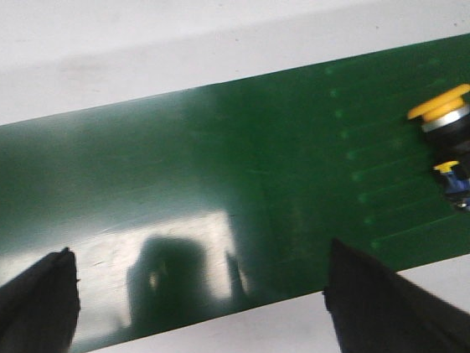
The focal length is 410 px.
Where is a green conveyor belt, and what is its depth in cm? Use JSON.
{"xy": [198, 201], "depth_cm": 26.4}
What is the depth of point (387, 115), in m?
0.270
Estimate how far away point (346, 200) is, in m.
0.264
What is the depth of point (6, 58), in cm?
34.0
